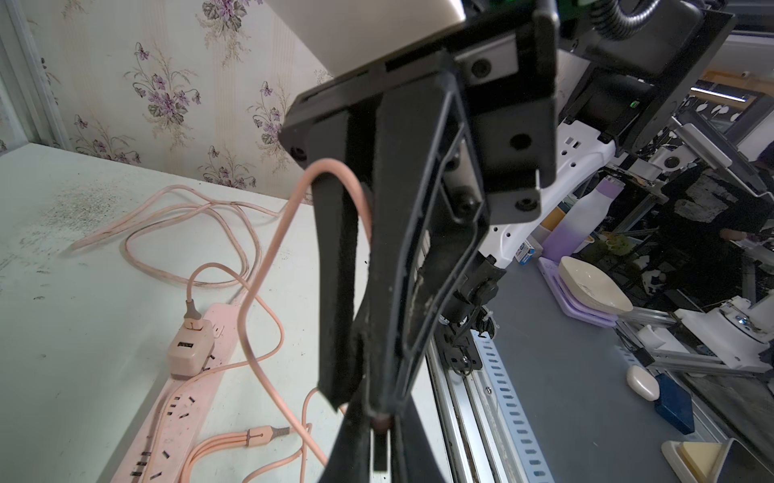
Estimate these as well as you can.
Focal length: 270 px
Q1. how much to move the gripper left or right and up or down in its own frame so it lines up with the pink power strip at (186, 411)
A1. Left: 18.6 cm, down: 16.6 cm.

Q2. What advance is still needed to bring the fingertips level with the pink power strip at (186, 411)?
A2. Around 9.8 cm.

